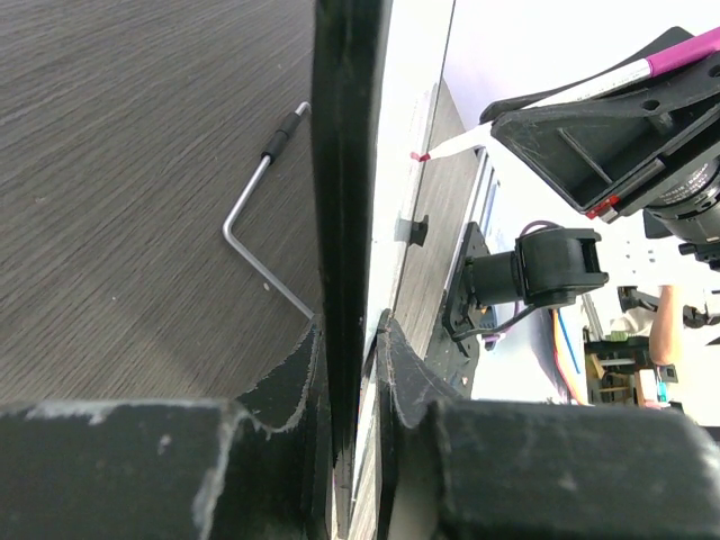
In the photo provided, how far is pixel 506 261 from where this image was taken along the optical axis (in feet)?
1.697

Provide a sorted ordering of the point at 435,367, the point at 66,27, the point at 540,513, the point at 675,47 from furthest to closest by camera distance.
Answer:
the point at 435,367
the point at 675,47
the point at 66,27
the point at 540,513

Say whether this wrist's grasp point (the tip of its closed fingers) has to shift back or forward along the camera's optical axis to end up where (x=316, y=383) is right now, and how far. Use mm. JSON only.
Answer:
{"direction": "back", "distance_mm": 60}

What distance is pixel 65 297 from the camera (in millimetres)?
182

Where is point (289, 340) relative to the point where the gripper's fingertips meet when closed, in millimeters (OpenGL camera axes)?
(-43, -26, -138)

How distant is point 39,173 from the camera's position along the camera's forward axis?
18.2cm

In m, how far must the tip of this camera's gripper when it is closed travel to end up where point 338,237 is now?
0.085

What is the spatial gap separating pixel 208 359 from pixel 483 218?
0.526 meters

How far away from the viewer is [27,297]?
171 millimetres

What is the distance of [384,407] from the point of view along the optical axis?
77 millimetres

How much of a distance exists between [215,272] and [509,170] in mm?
659

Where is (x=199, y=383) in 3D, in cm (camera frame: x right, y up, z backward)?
(-8.3, -5.7, -22.7)

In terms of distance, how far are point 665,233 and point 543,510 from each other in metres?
0.372

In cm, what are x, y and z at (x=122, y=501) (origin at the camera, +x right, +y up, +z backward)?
(-1.6, -1.5, -3.0)

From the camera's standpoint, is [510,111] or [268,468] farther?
[510,111]

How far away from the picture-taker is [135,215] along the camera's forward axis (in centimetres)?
21.4

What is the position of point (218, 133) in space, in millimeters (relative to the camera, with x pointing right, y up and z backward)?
(-87, 85, -268)

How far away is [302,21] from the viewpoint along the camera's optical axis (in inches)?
14.34

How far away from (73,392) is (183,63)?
7.37 inches

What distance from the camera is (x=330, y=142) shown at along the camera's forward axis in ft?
0.193

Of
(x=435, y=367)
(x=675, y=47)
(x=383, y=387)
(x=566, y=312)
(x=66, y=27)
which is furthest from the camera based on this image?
(x=566, y=312)

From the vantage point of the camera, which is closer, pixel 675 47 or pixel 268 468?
pixel 268 468

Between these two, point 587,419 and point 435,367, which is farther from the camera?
point 435,367

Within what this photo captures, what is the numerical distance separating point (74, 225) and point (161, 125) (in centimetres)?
7.6

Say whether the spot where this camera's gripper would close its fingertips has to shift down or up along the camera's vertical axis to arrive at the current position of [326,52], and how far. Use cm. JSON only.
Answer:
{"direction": "up", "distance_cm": 4.5}

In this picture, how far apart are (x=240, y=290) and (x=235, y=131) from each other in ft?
0.338

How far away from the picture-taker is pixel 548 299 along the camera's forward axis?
18.91 inches
